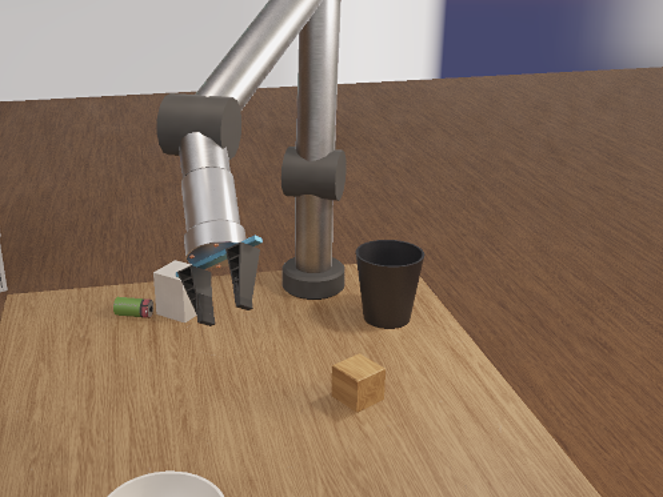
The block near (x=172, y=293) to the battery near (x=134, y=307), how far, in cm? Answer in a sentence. The distance is about 5.9 centimetres.
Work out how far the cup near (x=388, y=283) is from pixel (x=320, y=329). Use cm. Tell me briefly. About 11.5 centimetres apart.
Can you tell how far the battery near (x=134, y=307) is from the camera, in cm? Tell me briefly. Somewhere near 110.6 centimetres.
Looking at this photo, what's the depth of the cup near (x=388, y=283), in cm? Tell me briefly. Somewhere near 106.7 centimetres.
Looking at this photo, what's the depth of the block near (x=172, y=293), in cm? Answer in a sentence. That's 110.0 centimetres.
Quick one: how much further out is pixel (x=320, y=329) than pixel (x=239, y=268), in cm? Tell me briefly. Around 27.8 centimetres deeper.
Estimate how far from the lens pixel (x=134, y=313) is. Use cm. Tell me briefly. 110.8 centimetres from the camera.
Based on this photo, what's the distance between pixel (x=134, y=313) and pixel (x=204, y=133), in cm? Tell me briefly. Straight line: 33.5 centimetres.
